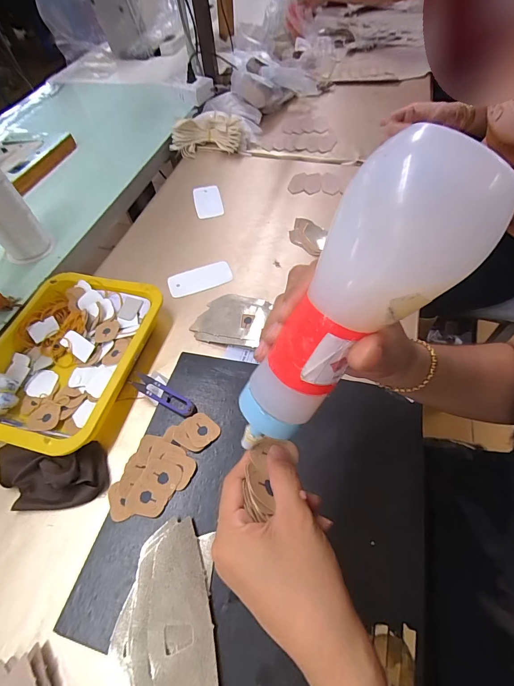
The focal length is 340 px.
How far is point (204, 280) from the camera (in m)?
0.56
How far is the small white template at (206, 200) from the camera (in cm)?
68.1
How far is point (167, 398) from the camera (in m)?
0.41
